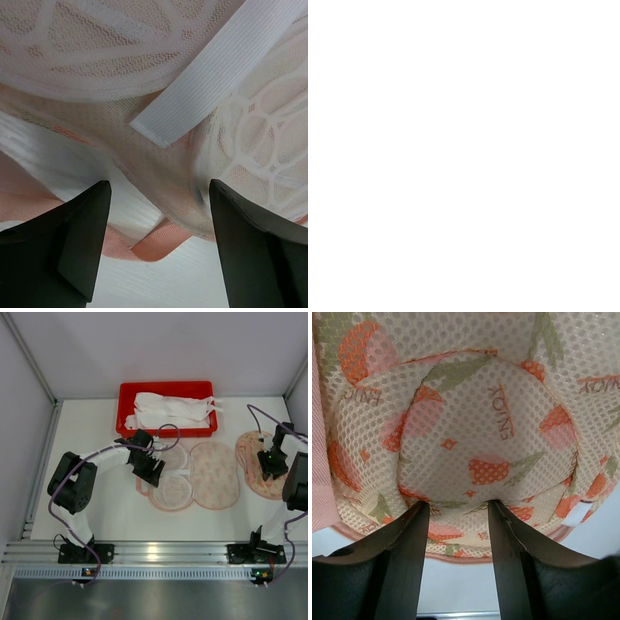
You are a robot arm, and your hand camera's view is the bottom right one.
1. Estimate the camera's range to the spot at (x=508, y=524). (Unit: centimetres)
About 10.0 centimetres
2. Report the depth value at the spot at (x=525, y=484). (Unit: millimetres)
About 138 millimetres
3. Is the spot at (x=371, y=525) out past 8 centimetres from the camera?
Yes
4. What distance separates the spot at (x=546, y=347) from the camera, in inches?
About 4.0 inches
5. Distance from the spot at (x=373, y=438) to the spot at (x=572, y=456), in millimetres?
About 104 millimetres
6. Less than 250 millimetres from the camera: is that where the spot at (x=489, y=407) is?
Yes
